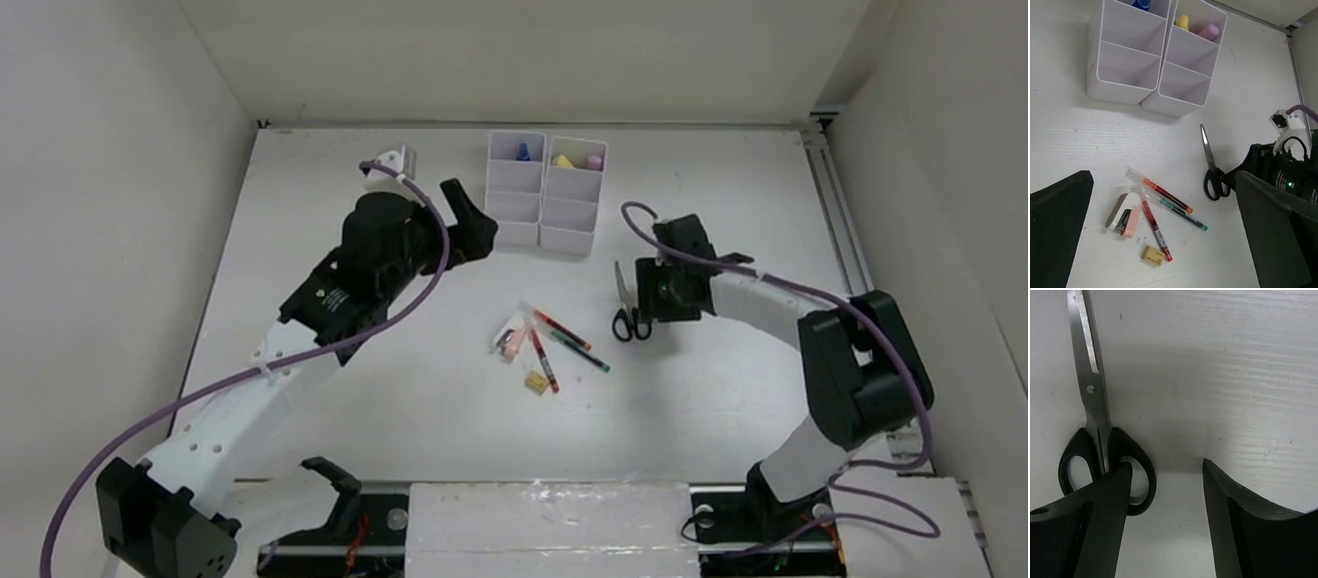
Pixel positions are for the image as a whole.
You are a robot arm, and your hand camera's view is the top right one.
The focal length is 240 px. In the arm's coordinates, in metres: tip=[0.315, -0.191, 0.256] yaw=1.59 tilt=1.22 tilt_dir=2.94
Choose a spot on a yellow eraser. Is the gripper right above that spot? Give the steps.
Yellow eraser: pixel (1153, 255)
Where the gripper would land: (1085, 198)
Gap right in the image: about 0.111 m
Gap up in the image: about -0.087 m
Image right, in the arm's axes = (cos(yaw), sin(yaw)) = (cos(1.59), sin(1.59)) = (-0.019, 1.000)
Image up, in the arm's axes = (-sin(yaw), cos(yaw)) = (-1.000, -0.019)
Move = gap right * image right + gap up * image up = 0.111 * (-0.019, 1.000) + (-0.087) * (-1.000, -0.019) = (0.085, 0.113) m
New position = tip + move = (0.315, -0.191) + (0.085, 0.113) = (0.400, -0.078) m
Distance to move = sqrt(0.085^2 + 0.113^2) = 0.141 m
Lined up (within 0.02 m)? 0.141 >= 0.02, so no
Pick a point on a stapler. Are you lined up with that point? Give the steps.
Stapler: pixel (1129, 220)
Where the gripper would land: (1085, 198)
Gap right in the image: about 0.063 m
Gap up in the image: about -0.031 m
Image right, in the arm's axes = (cos(yaw), sin(yaw)) = (cos(1.59), sin(1.59)) = (-0.019, 1.000)
Image up, in the arm's axes = (-sin(yaw), cos(yaw)) = (-1.000, -0.019)
Move = gap right * image right + gap up * image up = 0.063 * (-0.019, 1.000) + (-0.031) * (-1.000, -0.019) = (0.030, 0.064) m
New position = tip + move = (0.315, -0.191) + (0.030, 0.064) = (0.345, -0.127) m
Distance to move = sqrt(0.030^2 + 0.064^2) = 0.071 m
Lined up (within 0.02 m)? 0.071 >= 0.02, so no
